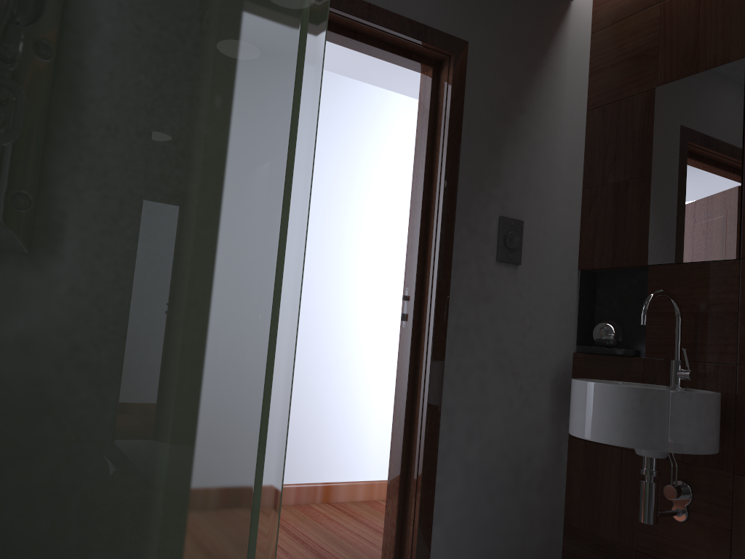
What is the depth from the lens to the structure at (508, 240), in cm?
231.5
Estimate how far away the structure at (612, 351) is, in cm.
233.0
